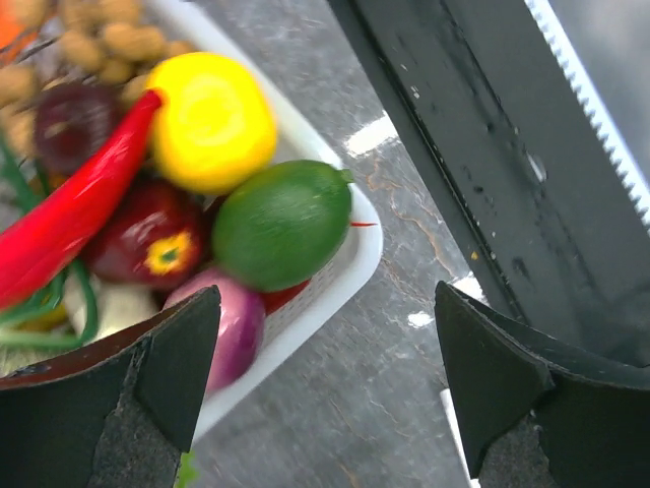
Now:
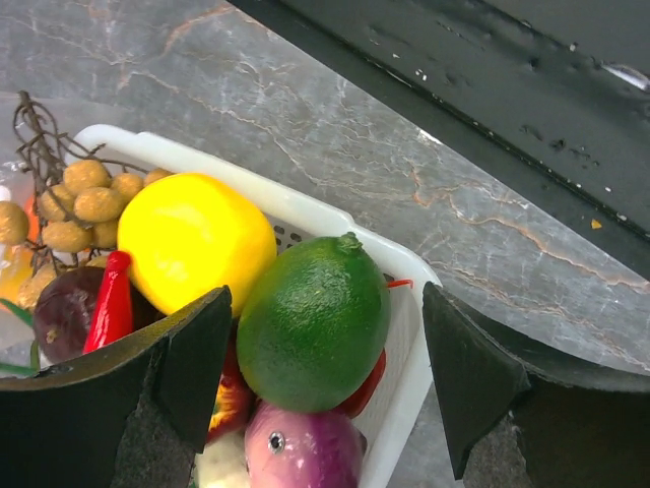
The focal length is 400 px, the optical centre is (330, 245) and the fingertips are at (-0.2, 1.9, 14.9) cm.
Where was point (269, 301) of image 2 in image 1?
[268, 190]
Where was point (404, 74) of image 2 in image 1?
[403, 84]
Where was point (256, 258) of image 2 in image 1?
[263, 157]
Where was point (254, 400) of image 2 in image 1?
[204, 263]
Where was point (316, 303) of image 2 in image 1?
[308, 205]
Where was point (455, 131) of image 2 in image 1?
[417, 146]
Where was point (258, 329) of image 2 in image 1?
[248, 208]
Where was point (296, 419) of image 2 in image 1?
[234, 291]
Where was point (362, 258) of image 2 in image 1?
[348, 192]
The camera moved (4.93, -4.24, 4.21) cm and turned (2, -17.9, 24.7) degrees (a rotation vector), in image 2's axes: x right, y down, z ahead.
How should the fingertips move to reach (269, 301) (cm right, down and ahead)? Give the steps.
Same point in image 1: (268, 190)
Lens distortion: small
Without the rotation = (268, 190) rotated by (-2, 17.9, -24.7) degrees = (376, 208)
Parallax in x = 376 - 269 = 107 px
Pixels from centre = 376 - 330 = 46 px
Depth = (focal length * move right - pixels from centre * move ahead) / parallax = (400 * 4.93 - 46 * 4.21) / 107 = (1972 - 193.66) / 107 = 1778.34 / 107 = 16.6 cm
Right of the camera = (x - centre x) * depth / focal length = (269 - 330) * 16.6 / 400 = -2.5 cm
Down from the camera = (y - centre y) * depth / focal length = (301 - 245) * 16.6 / 400 = 2.3 cm
From the fingertips = (right, down, depth) - fingertips = (-2.5, 2.3, 16.6) - (-0.2, 1.9, 14.9) = (-2.3, 0.4, 1.7) cm
Between the fingers? maybe
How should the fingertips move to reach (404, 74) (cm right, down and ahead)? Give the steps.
Same point in image 1: (403, 84)
Lens distortion: small
Without the rotation = (403, 84) rotated by (-2, 17.9, -24.7) degrees = (457, 43)
Parallax in x = 457 - 404 = 53 px
Pixels from centre = 457 - 330 = 127 px
Depth = (focal length * move right - pixels from centre * move ahead) / parallax = (400 * 4.93 - 127 * 4.21) / 53 = (1972 - 534.67) / 53 = 1437.33 / 53 = 27.1 cm
Right of the camera = (x - centre x) * depth / focal length = (404 - 330) * 27.1 / 400 = 5.0 cm
Down from the camera = (y - centre y) * depth / focal length = (74 - 245) * 27.1 / 400 = -11.6 cm
From the fingertips = (right, down, depth) - fingertips = (5.0, -11.6, 27.1) - (-0.2, 1.9, 14.9) = (5.2, -13.5, 12.2) cm
Between the fingers? no
